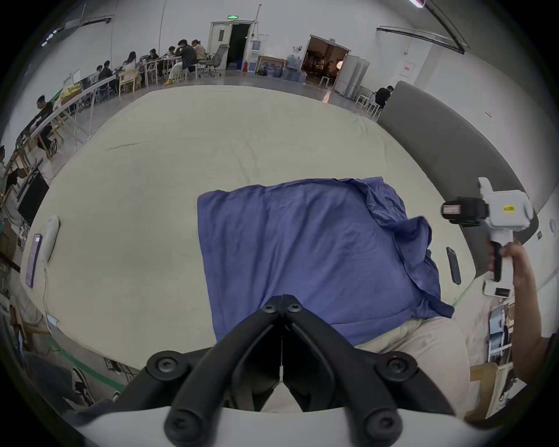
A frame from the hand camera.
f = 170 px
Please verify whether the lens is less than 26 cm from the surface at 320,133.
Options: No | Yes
No
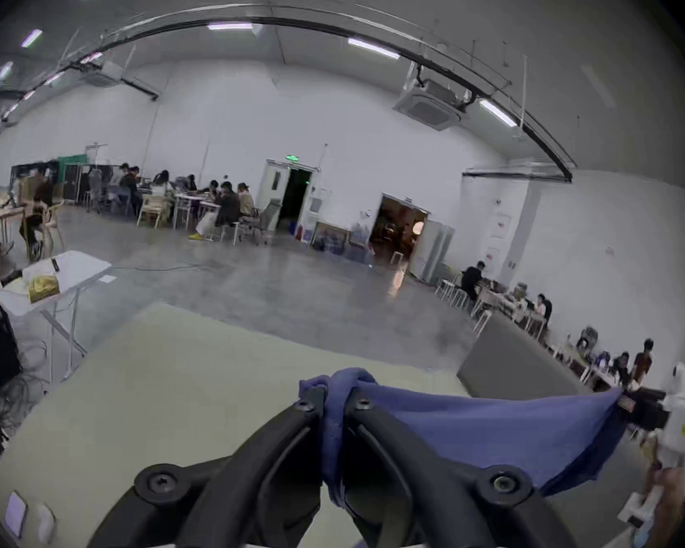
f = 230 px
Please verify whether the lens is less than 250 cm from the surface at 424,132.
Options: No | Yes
No
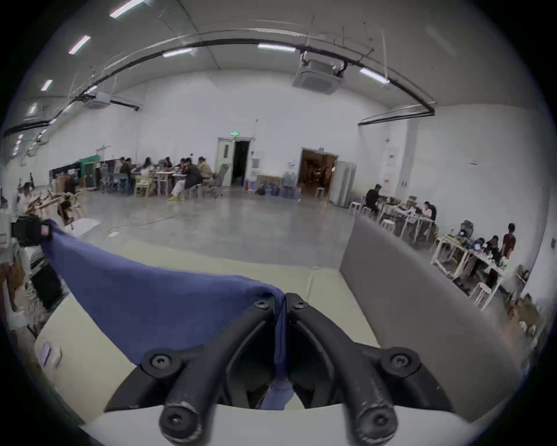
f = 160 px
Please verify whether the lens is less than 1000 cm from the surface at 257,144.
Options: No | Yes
Yes
